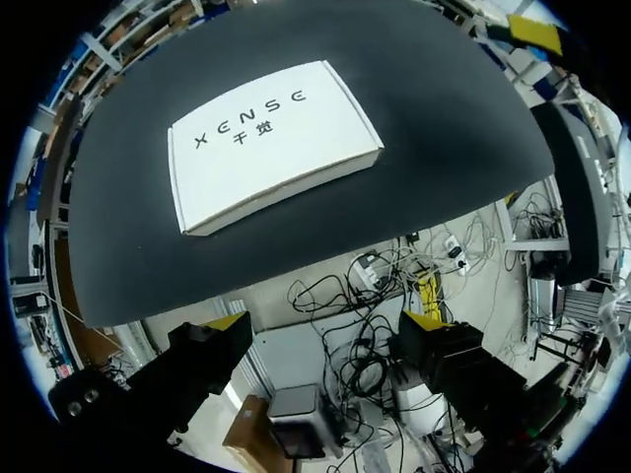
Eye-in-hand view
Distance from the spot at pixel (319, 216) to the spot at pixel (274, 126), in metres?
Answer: Just about 0.097 m.
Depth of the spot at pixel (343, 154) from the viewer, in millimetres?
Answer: I'd say 160 mm.
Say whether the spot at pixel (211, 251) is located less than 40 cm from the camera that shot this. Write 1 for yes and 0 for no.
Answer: 1
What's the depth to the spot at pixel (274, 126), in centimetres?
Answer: The depth is 16.0 cm.
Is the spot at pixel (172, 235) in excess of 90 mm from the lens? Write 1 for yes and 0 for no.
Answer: 1
